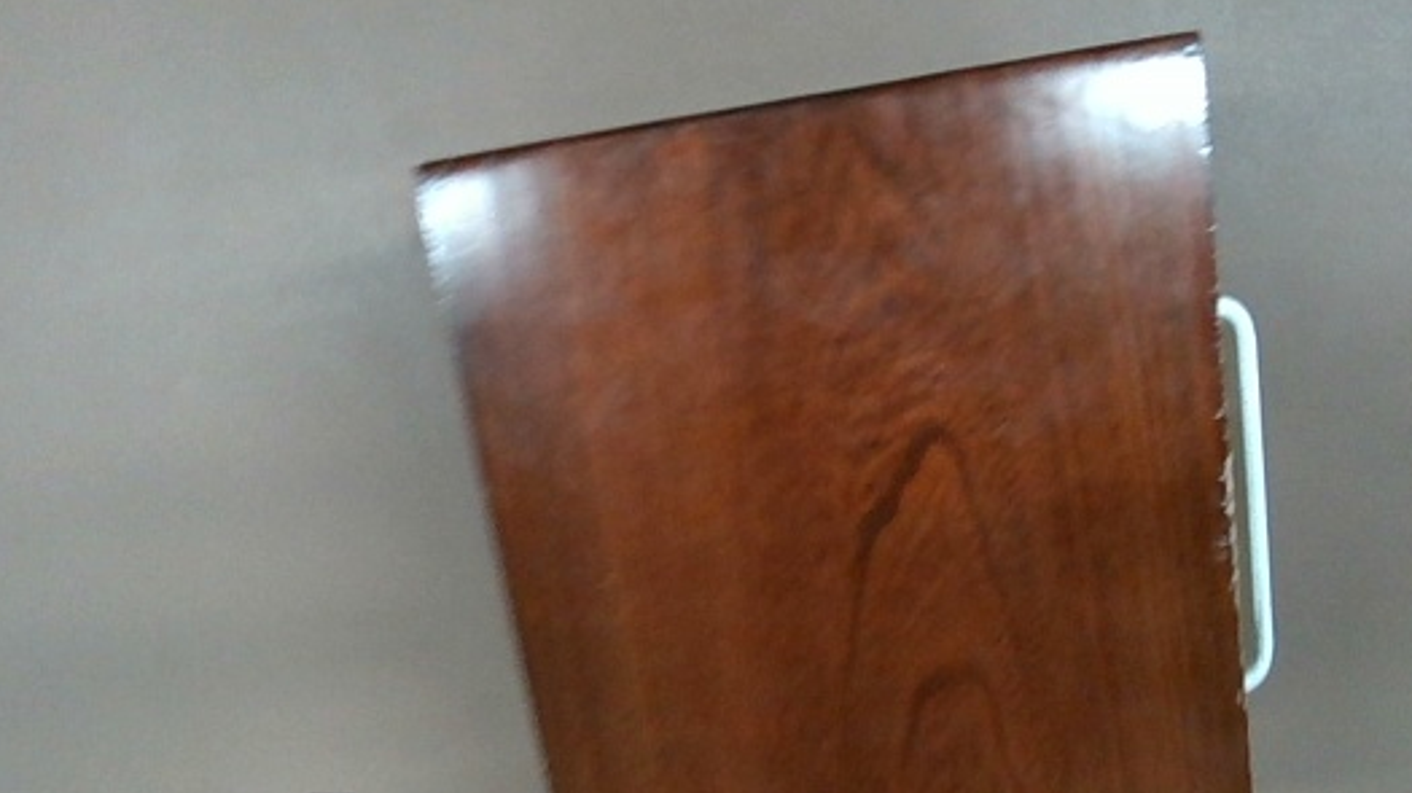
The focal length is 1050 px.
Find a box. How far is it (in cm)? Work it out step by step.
Pixel: (856, 530)
Endpoints: (513, 613), (1222, 495)
Apparent span = sqrt((1222 - 513)^2 + (613 - 495)^2) = 719 px
Physical span: about 25.2 cm
Depth = focal length * physical span / apparent span = 1050 * 25.2 / 719 = 36.8 cm
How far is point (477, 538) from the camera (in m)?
0.592
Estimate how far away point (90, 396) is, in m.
0.581
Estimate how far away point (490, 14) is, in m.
0.533
